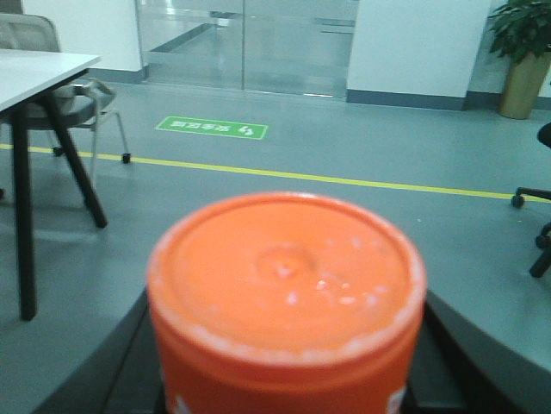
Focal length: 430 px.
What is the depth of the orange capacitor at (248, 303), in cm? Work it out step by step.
True size ≈ 4.9 cm
Opposite edges: (150, 303), (424, 303)
Apparent size = 424 - 150 = 274 px
Depth = focal length · true size / apparent size = 430 · 4.9 / 274 = 7.7 cm
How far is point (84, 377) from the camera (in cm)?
7.6
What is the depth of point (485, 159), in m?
2.779
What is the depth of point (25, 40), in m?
1.851
